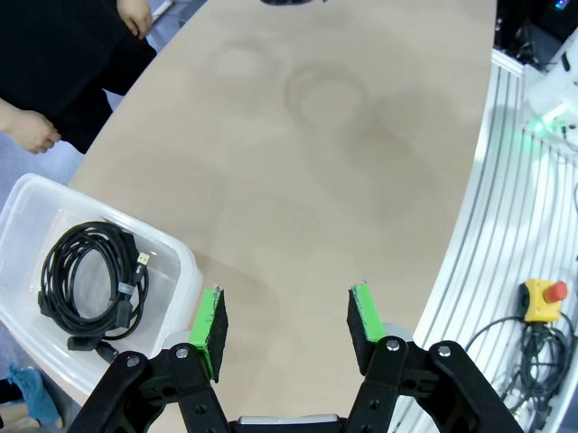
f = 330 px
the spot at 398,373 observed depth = 88 mm.
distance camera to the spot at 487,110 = 643 mm.
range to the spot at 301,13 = 556 mm.
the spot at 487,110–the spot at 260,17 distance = 550 mm.
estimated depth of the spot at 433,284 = 413 mm.
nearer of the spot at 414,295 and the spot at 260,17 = The spot at 414,295.
